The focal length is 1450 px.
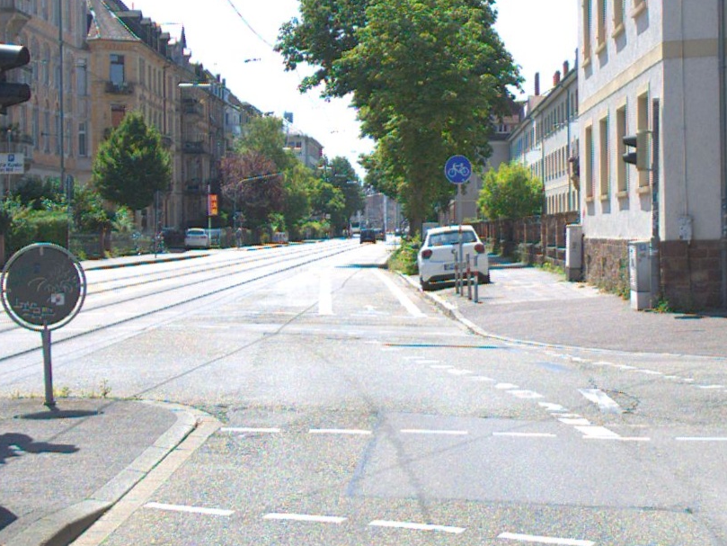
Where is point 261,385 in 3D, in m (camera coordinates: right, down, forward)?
(-0.99, 1.04, 14.20)

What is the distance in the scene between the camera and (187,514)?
7.92m

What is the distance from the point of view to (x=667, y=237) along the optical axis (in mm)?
23123

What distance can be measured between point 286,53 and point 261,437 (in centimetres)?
5084

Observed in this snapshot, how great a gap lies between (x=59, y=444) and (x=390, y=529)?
3.35 meters

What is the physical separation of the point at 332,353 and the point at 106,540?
10816 millimetres

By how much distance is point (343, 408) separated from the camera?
12.3 meters

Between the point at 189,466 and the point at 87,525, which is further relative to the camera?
the point at 189,466

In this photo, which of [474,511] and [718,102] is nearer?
[474,511]

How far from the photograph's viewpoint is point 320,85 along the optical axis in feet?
214

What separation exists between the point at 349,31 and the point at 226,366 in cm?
4572

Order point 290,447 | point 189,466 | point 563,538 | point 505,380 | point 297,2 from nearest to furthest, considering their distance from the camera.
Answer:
point 563,538 → point 189,466 → point 290,447 → point 505,380 → point 297,2

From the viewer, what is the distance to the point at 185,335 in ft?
68.0

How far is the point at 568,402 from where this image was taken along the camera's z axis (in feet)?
42.3

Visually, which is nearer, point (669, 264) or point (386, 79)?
point (669, 264)

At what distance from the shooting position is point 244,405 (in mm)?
12418

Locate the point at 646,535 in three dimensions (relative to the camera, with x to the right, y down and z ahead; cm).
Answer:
(148, 131, 755)

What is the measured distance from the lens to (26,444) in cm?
1026

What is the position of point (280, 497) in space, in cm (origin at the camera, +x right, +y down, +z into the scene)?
(-47, 124, 847)

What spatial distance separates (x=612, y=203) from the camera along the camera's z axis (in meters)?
29.5

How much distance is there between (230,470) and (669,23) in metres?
15.5

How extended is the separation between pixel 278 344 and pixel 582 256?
1620 centimetres

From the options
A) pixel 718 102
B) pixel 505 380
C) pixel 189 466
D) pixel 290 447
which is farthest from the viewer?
pixel 718 102
